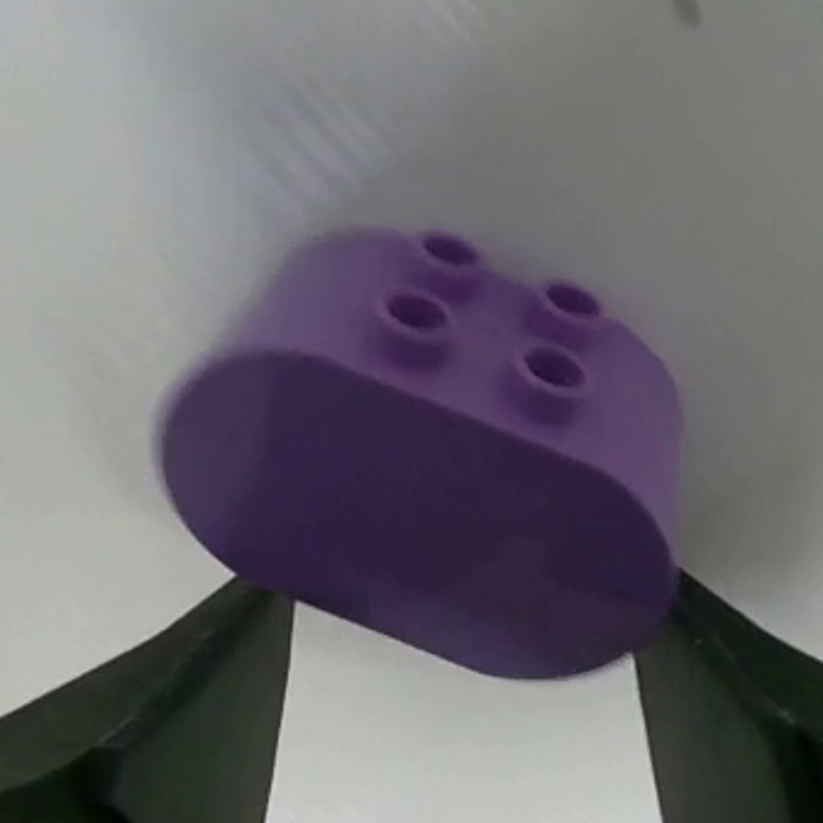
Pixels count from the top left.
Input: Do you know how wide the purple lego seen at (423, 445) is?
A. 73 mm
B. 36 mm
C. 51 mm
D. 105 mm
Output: C.
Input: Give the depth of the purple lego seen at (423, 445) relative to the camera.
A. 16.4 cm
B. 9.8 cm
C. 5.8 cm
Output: B.
